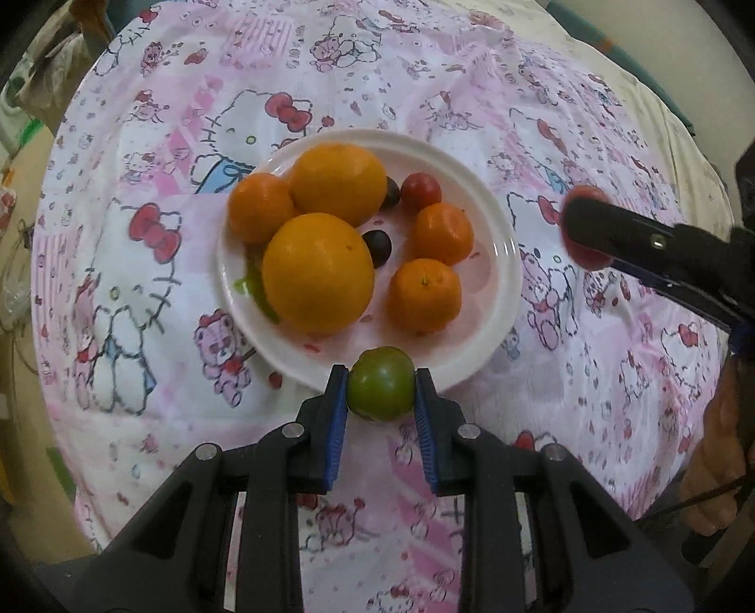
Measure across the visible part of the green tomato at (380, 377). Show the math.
Real size ≈ 3.0 cm
Opposite edges: (380, 347), (380, 421)
Size in pixels = 421 - 347 = 74 px
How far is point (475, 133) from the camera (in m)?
0.25
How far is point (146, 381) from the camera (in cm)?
11.9
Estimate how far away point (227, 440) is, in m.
0.13
